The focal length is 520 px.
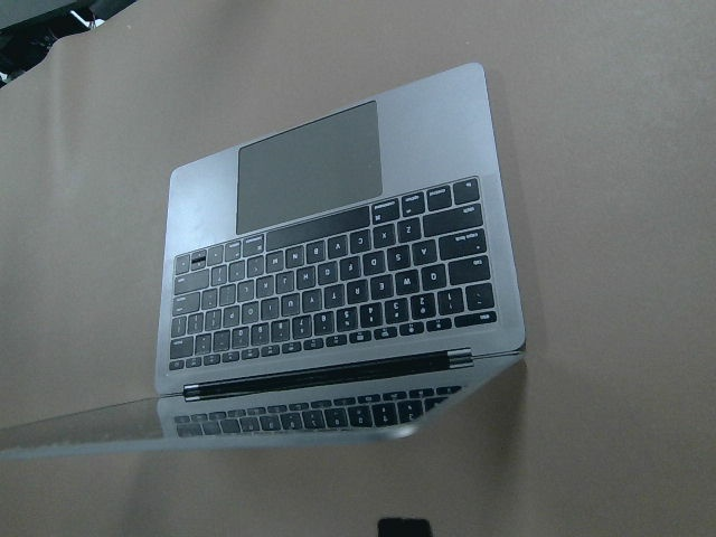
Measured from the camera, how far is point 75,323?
0.514 meters

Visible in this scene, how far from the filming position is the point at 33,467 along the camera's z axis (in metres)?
0.487

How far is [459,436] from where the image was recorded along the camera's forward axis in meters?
0.318

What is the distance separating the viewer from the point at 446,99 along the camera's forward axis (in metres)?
0.379

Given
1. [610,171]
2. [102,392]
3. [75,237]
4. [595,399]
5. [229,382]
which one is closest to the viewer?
[595,399]

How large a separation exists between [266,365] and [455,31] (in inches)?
11.57

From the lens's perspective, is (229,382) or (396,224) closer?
(396,224)

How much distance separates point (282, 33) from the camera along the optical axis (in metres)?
0.492

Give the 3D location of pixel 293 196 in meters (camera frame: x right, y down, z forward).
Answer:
(-0.053, -0.057, 0.419)

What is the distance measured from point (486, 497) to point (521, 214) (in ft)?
0.575

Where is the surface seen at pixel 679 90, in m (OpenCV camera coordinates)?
(0.195, -0.108, 0.314)

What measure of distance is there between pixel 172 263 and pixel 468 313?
10.81 inches

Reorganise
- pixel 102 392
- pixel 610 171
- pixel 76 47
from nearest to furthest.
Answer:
pixel 610 171, pixel 102 392, pixel 76 47

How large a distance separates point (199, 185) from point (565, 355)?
34.3 cm

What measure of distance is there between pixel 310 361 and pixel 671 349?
8.83 inches

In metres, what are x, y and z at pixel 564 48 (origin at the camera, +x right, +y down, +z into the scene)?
(0.141, -0.150, 0.356)

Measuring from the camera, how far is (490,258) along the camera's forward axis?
1.086 ft

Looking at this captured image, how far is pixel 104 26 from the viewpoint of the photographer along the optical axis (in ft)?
2.117

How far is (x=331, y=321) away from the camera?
0.370 meters

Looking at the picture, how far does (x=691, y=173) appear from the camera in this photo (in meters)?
0.298

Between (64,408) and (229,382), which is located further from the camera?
(64,408)

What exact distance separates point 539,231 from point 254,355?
0.734ft

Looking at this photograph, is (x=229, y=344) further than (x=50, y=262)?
No
